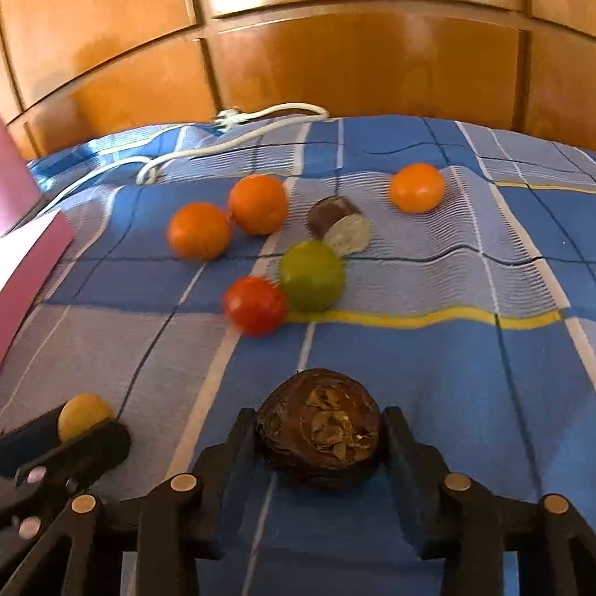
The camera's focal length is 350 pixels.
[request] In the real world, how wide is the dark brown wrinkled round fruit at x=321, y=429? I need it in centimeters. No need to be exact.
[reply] roughly 4 cm
